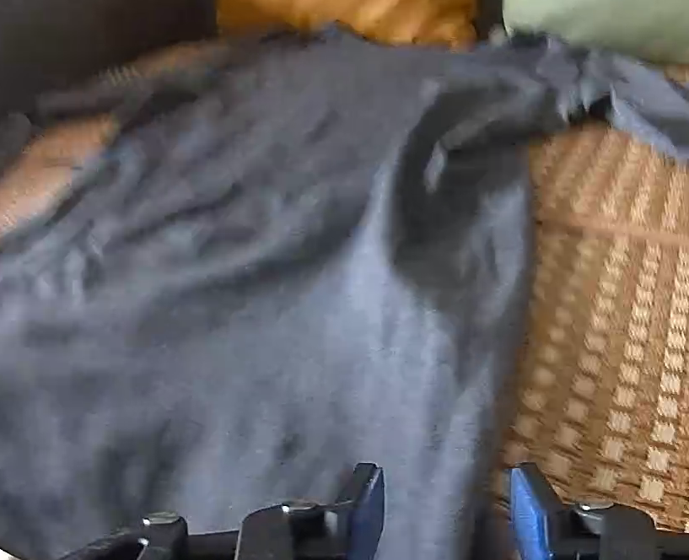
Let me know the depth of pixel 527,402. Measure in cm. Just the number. 24.9
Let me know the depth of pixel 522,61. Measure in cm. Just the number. 58.2
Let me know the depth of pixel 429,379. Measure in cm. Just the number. 24.4
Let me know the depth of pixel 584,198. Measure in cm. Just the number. 36.4
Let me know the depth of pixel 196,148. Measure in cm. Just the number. 48.5
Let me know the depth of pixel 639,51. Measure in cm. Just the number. 56.0
